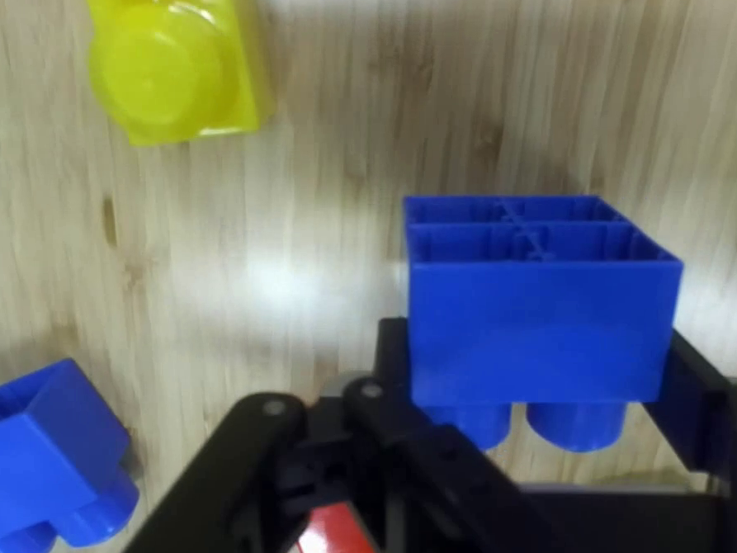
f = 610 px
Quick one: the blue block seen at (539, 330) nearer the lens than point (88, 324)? yes
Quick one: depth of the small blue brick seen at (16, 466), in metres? 0.195 m
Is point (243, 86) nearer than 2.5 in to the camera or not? no
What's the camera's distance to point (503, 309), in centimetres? 13.3 cm
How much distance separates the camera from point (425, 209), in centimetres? 16.4 cm
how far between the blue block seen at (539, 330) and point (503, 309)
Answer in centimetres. 1.0 cm
